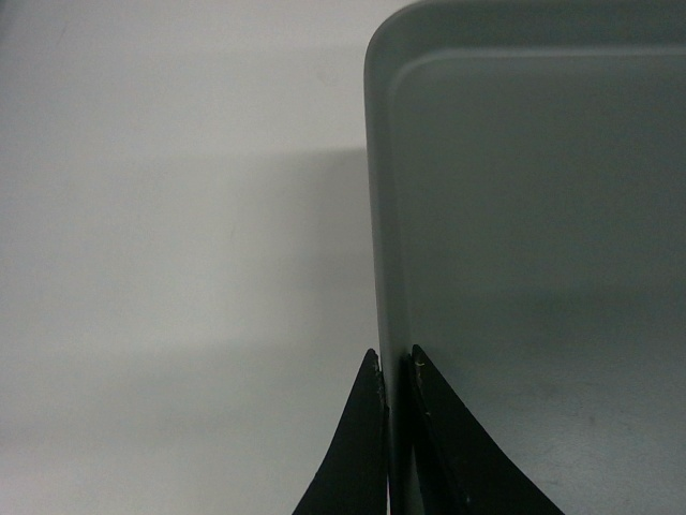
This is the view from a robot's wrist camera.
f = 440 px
Checking: how far is the surface at (658, 318) from the surface at (298, 284)? In cm, please.
Estimated: 13.5 centimeters.

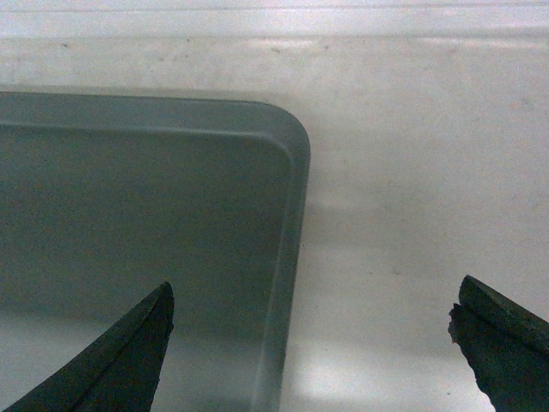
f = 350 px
Checking: how far is the surface at (427, 196) from the surface at (525, 147)? In cm, please.
Estimated: 6.2 centimeters.

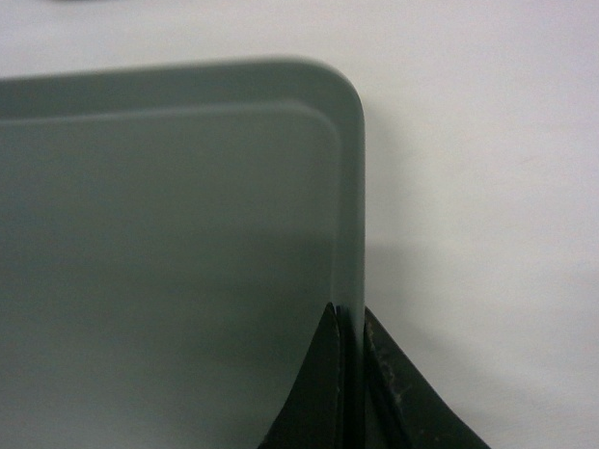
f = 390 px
Checking: how far is the surface at (519, 269) from the surface at (438, 222)? In cm, please.
Estimated: 2.9 centimeters.

